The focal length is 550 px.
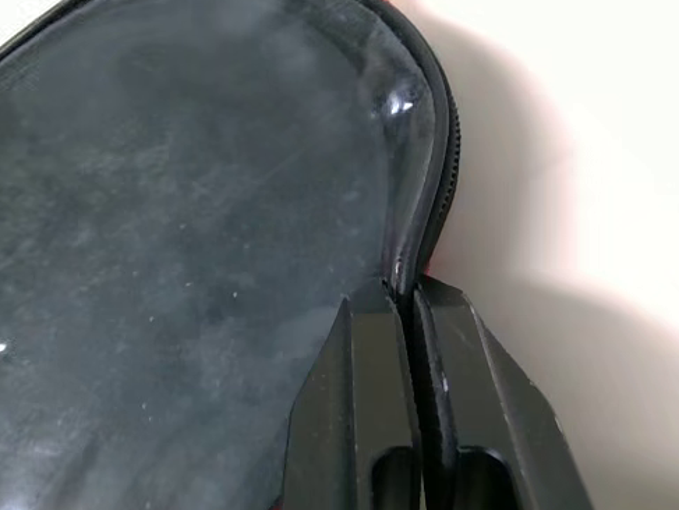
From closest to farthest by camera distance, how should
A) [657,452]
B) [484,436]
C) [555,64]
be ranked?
[484,436] → [657,452] → [555,64]

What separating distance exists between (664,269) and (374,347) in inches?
2.41

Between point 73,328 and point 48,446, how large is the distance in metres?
0.024

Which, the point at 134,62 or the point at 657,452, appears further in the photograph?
the point at 134,62

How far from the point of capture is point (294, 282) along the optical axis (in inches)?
4.09

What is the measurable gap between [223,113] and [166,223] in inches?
1.14

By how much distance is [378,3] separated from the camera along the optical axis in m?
0.118

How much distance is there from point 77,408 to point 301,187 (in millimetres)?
62

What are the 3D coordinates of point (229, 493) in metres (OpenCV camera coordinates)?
(-0.018, 0.039, 0.091)

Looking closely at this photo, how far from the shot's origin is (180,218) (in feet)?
0.395

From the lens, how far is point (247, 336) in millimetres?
103

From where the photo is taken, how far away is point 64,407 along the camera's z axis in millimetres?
110

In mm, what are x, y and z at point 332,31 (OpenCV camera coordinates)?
(-2, -50, 123)

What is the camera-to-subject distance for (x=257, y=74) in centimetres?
12.8

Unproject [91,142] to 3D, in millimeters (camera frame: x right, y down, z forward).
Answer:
(-64, -29, 140)

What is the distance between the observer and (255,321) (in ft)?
0.339

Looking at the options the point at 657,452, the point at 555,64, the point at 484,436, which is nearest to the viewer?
the point at 484,436

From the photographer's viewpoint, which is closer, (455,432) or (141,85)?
(455,432)

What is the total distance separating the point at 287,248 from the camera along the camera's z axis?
4.22 inches

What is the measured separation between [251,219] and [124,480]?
2.11 inches

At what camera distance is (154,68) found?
0.142 m

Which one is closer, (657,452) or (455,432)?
(455,432)

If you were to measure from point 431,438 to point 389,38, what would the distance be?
82mm
